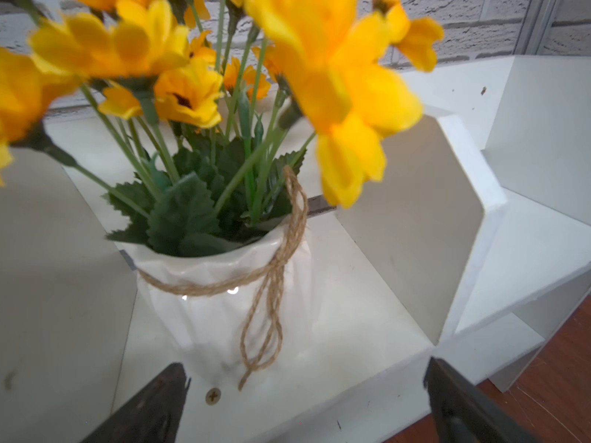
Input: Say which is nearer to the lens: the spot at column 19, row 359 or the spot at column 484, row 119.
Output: The spot at column 19, row 359.
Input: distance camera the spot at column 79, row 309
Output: 137 millimeters.
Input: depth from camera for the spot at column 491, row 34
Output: 449 millimeters.
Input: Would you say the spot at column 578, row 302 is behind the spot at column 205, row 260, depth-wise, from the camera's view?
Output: Yes.
